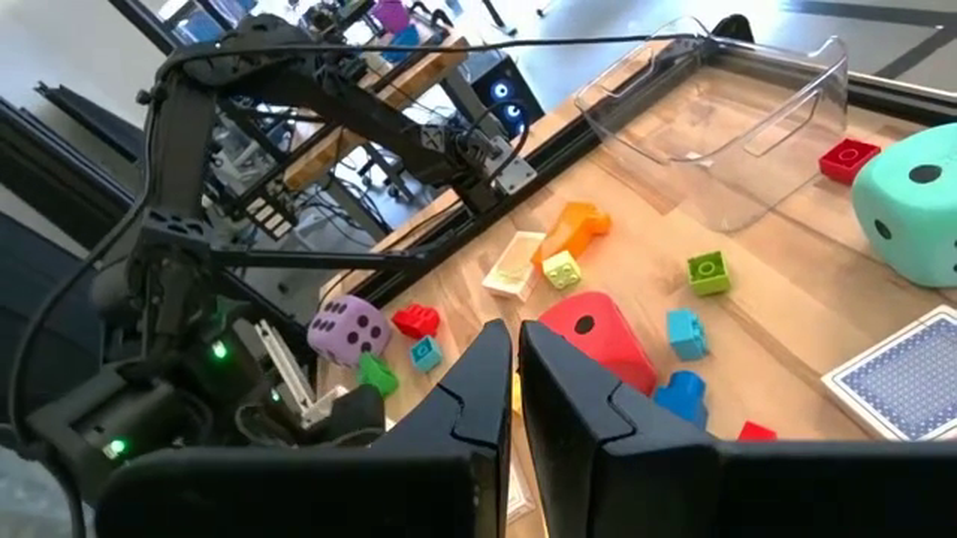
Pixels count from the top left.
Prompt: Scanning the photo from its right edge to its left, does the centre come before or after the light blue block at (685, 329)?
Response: After

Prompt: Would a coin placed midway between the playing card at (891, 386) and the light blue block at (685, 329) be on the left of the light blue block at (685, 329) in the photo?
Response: No

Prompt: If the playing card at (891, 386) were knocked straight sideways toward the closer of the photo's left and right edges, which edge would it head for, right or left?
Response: Right

